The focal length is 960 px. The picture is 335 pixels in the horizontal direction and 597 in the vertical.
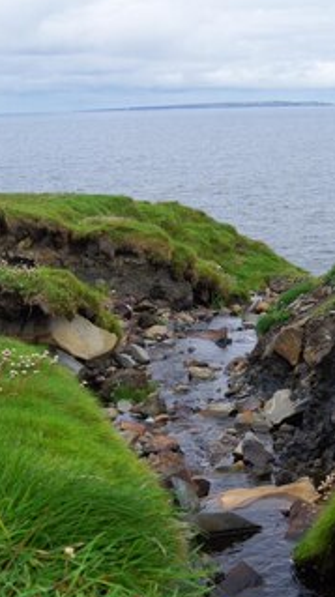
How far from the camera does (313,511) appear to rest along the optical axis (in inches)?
571

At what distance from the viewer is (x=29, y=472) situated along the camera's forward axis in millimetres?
7908

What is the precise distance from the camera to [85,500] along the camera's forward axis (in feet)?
25.5

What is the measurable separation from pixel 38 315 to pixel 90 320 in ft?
7.99

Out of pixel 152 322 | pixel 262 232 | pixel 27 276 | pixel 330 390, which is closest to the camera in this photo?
pixel 330 390

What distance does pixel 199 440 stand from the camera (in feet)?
69.4

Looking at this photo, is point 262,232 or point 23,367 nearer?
point 23,367

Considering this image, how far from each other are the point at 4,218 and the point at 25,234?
105cm

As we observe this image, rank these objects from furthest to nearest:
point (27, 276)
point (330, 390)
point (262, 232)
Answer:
point (262, 232) → point (27, 276) → point (330, 390)

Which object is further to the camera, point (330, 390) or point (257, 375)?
point (257, 375)

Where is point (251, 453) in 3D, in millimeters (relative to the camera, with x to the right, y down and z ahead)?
(1698, 3138, 19115)

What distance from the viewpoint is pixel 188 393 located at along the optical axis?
85.9 ft

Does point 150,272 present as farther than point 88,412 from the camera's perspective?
Yes

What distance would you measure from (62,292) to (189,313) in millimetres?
14670

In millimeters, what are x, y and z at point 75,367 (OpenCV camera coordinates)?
(-2381, 1810, 25027)

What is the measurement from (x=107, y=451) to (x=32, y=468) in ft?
13.0

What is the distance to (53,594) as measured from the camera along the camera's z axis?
22.1 ft

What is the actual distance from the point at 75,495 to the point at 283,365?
679 inches

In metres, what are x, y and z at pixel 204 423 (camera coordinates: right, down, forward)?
(0.89, 2.99, 22.66)

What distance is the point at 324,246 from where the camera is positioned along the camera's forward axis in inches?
2586

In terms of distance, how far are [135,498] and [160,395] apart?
1749cm

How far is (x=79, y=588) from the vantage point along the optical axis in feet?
22.5

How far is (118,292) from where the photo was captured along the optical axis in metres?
39.1
